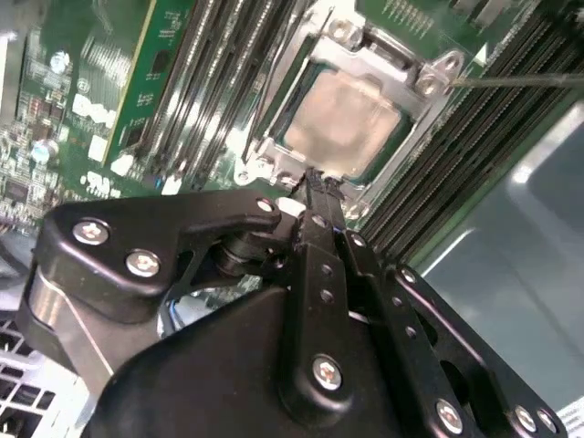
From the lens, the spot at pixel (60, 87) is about 6.3 inches away.
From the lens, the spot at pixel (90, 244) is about 2.6 inches away.
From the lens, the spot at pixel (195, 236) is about 3.5 inches away.
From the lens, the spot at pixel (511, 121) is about 6.7 inches away.
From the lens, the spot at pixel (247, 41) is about 5.9 inches away.
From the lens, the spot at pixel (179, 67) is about 6.1 inches away.
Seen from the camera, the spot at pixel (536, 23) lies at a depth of 5.8 inches.
